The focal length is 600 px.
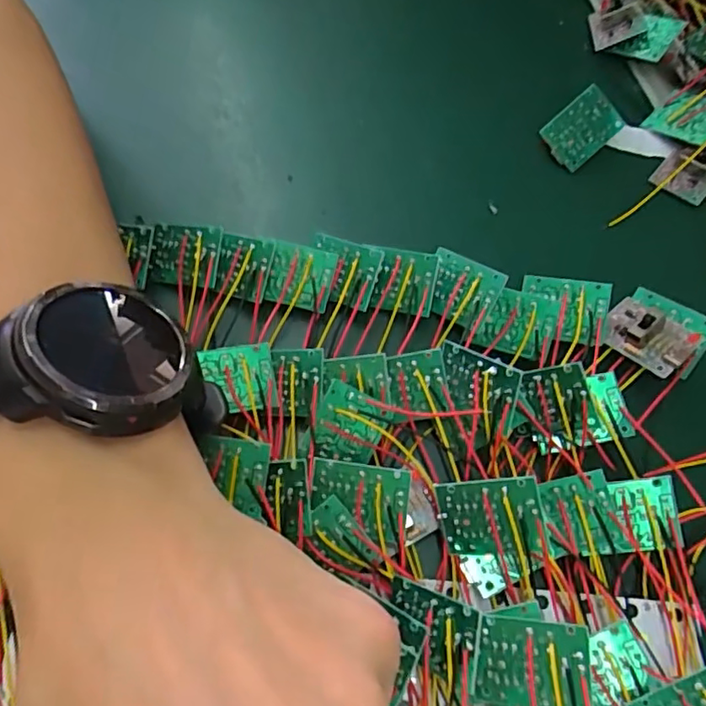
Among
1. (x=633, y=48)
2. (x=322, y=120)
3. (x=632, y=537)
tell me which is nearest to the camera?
(x=632, y=537)

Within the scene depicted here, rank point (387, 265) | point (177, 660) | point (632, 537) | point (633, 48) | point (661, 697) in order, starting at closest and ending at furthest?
1. point (177, 660)
2. point (661, 697)
3. point (632, 537)
4. point (387, 265)
5. point (633, 48)

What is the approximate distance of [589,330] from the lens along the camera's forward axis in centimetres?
25.0

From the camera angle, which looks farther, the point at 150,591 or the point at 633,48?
the point at 633,48

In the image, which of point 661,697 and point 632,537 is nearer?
point 661,697

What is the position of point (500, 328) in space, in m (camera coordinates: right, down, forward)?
(0.062, -0.010, 0.253)

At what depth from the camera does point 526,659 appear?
0.183 meters

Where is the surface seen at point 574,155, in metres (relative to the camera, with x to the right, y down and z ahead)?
(0.110, -0.098, 0.298)

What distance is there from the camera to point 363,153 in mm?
521

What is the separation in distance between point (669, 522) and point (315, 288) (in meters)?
0.162

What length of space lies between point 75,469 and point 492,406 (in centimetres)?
13.7

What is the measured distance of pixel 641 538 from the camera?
0.218 meters

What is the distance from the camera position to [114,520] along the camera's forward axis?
0.150m

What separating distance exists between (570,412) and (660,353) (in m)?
0.050

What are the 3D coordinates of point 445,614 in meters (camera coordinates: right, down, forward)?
(0.029, 0.083, 0.191)

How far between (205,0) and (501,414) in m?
0.361

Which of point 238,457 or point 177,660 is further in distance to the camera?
point 238,457

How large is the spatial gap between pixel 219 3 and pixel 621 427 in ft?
1.234

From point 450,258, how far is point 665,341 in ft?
0.304

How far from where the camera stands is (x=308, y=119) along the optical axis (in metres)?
0.488

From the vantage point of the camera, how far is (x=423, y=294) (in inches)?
9.87

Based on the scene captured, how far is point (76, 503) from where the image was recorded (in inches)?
5.92

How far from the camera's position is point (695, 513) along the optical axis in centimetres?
22.5
